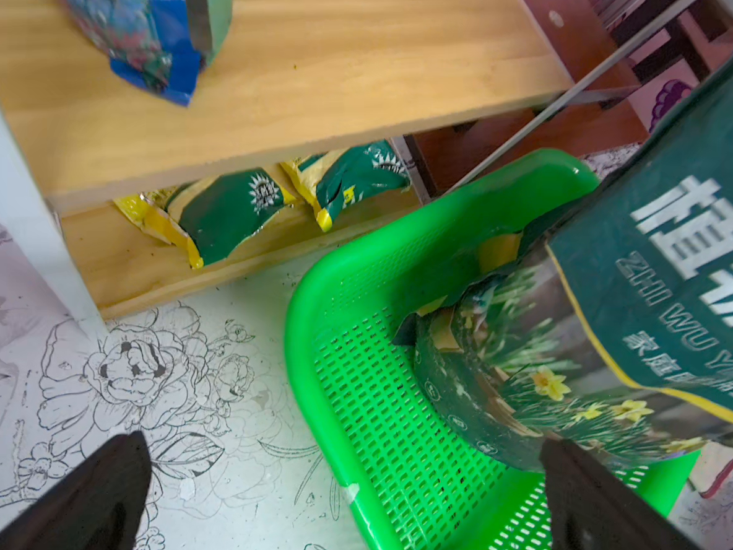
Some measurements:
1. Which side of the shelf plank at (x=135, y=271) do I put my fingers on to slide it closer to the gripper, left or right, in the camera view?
left
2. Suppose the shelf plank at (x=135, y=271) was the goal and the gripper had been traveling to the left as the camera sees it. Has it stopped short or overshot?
stopped short
